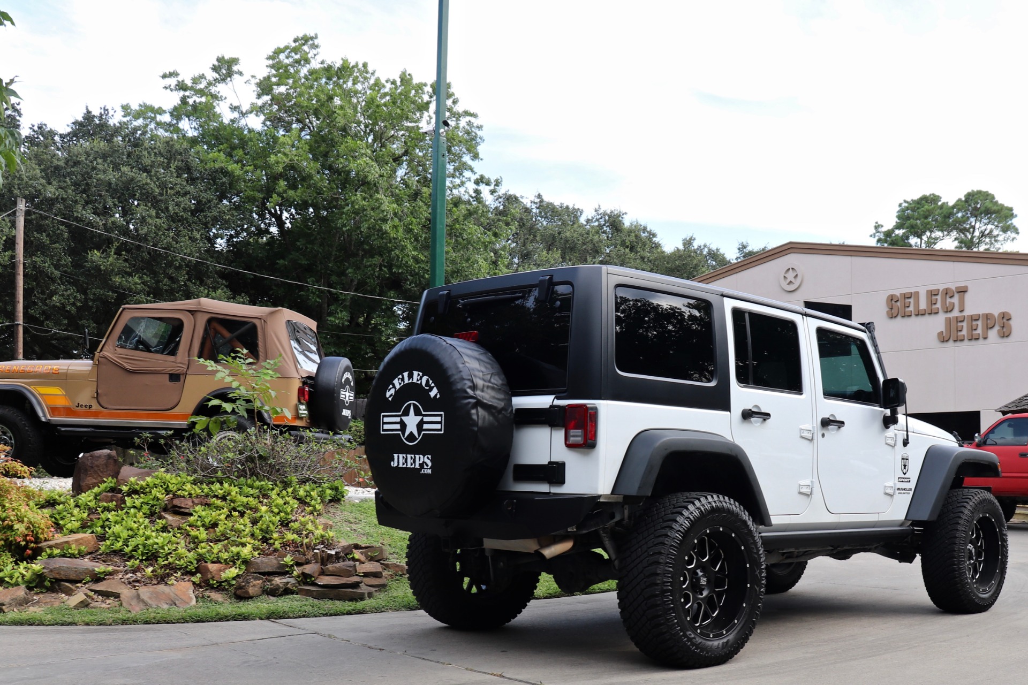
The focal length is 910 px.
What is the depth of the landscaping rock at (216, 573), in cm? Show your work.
Opposite edges: (197, 567), (232, 568)
Real size: about 26.9 cm
Size in the image = sqrt((232 - 197)^2 + (568 - 567)^2) = 35 px
Depth = focal length * real size / size in the image = 910 * 26.9 / 35 = 699.4 cm
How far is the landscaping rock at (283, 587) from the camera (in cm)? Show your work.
Opposite edges: (264, 590), (298, 581)
Real size: about 26.6 cm
Size in the image = sqrt((298 - 264)^2 + (590 - 581)^2) = 35 px
Depth = focal length * real size / size in the image = 910 * 26.6 / 35 = 691.6 cm
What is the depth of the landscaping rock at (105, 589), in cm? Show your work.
Opposite edges: (86, 587), (129, 587)
Real size: about 31.7 cm
Size in the image = 129 - 86 = 43 px
Depth = focal length * real size / size in the image = 910 * 31.7 / 43 = 670.9 cm
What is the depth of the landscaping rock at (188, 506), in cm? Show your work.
Opposite edges: (165, 501), (209, 503)
Real size: about 37.9 cm
Size in the image = sqrt((209 - 165)^2 + (503 - 501)^2) = 44 px
Depth = focal length * real size / size in the image = 910 * 37.9 / 44 = 783.8 cm
